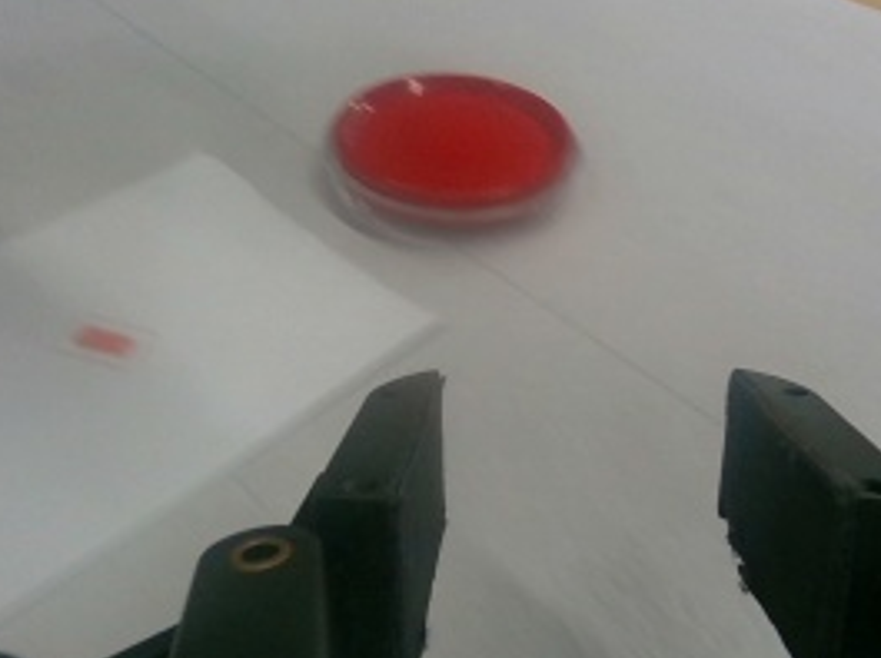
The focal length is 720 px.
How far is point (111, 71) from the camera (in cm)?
26.2
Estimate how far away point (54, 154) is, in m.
0.23
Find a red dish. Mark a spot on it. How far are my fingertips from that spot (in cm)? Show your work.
Where the fingertips would meet: pixel (577, 443), depth ~ 11.2 cm
Red dish: pixel (457, 147), depth ~ 22.3 cm
Ahead = object depth - fingertip depth = 22.3 - 11.2 = 11.1 cm
Right of the fingertips ~ -2.8 cm
Down from the fingertips ~ -8.3 cm
Distance = sqrt(ahead**2 + right**2 + down**2) = sqrt(11.1**2 + (-2.8)**2 + (-8.3)**2) = 14.1 cm
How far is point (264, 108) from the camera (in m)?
0.25
